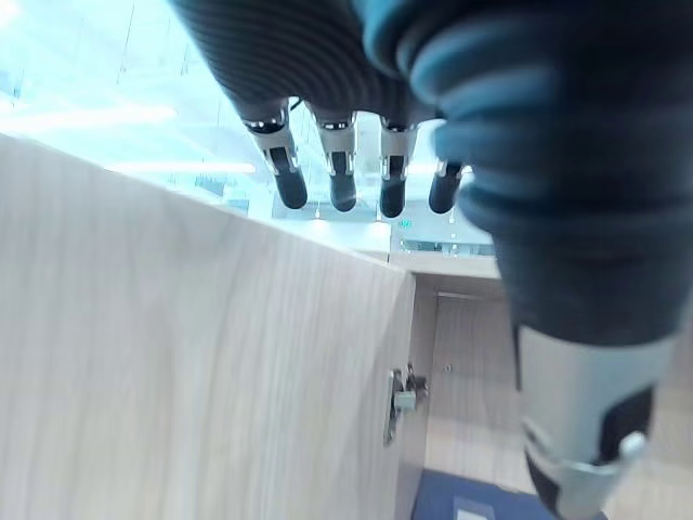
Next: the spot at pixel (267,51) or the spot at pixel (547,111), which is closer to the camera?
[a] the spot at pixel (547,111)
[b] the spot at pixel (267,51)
[a]
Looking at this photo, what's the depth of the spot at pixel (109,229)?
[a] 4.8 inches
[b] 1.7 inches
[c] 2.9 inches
[c]
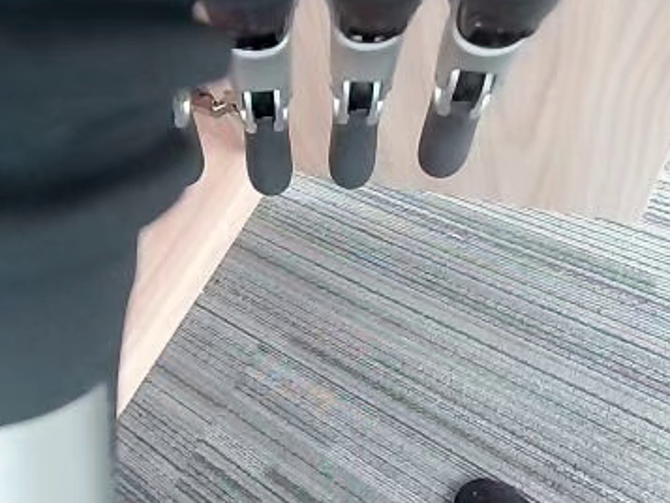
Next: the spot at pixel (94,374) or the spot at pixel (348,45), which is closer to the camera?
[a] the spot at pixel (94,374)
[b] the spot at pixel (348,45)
[a]
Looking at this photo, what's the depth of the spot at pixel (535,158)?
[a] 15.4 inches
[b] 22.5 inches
[b]
